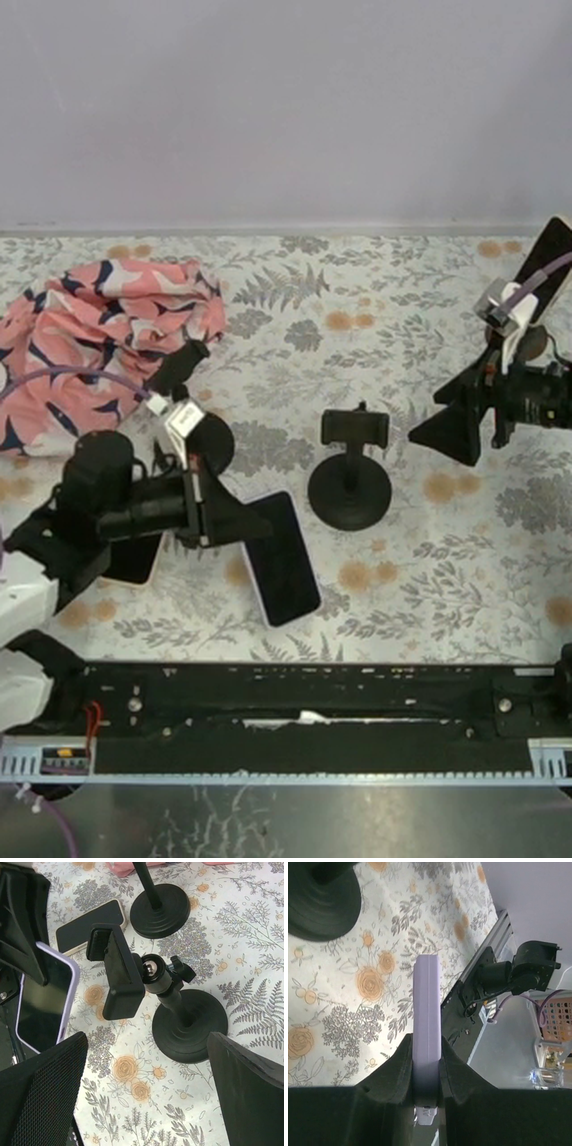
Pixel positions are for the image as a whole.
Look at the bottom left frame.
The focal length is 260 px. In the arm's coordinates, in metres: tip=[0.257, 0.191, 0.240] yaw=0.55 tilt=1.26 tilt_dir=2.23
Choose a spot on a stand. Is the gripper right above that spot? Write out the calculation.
Stand: pixel (188, 1029)
Going straight down, the gripper lands at: (201, 1077)
Gap right in the picture ≈ -0.011 m
Gap up in the picture ≈ 0.066 m
Picture right, in the arm's axes = (cos(yaw), sin(yaw)) = (cos(0.55), sin(0.55)) = (0.853, 0.523)
Picture up, in the arm's axes = (-sin(yaw), cos(yaw)) = (-0.523, 0.853)
Move = gap right × picture right + gap up × picture up = -0.011 × (0.853, 0.523) + 0.066 × (-0.523, 0.853) = (-0.044, 0.051) m
Goal = tip + move = (0.257, 0.191) + (-0.044, 0.051) = (0.213, 0.242) m
Distance to move = √((-0.044)² + 0.051²) = 0.067 m
Lined up (within 0.02 m)? 0.067 ≥ 0.02, so no
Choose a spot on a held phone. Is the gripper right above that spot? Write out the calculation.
Held phone: pixel (44, 1000)
Going straight down, the gripper lands at: (201, 1077)
Gap right in the picture ≈ -0.172 m
Gap up in the picture ≈ 0.085 m
Picture right, in the arm's axes = (cos(yaw), sin(yaw)) = (cos(0.55), sin(0.55)) = (0.853, 0.523)
Picture up, in the arm's axes = (-sin(yaw), cos(yaw)) = (-0.523, 0.853)
Move = gap right × picture right + gap up × picture up = -0.172 × (0.853, 0.523) + 0.085 × (-0.523, 0.853) = (-0.191, -0.017) m
Goal = tip + move = (0.257, 0.191) + (-0.191, -0.017) = (0.066, 0.174) m
Distance to move = √((-0.191)² + (-0.017)²) = 0.192 m
Lined up (within 0.02 m)? 0.192 ≥ 0.02, so no
